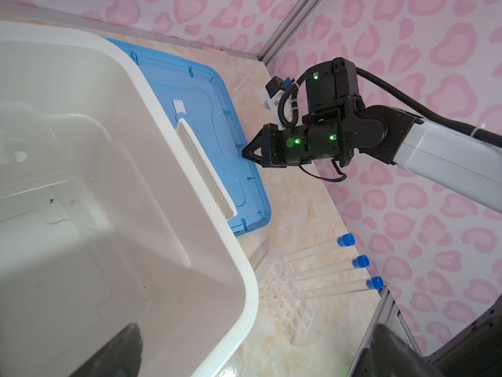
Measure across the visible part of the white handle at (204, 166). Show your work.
Real size: about 9.3 cm
Opposite edges: (178, 120), (233, 217)
Size in the image = sqrt((233 - 178)^2 + (217 - 120)^2) = 112 px
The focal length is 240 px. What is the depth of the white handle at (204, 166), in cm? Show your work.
Distance from the camera = focal length * real size / size in the image = 240 * 9.3 / 112 = 19.9 cm
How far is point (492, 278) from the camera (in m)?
0.529
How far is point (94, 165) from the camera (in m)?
0.254
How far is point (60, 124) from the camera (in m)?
0.213
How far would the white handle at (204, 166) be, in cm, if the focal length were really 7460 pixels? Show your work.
Distance from the camera = focal length * real size / size in the image = 7460 * 9.3 / 112 = 619.4 cm
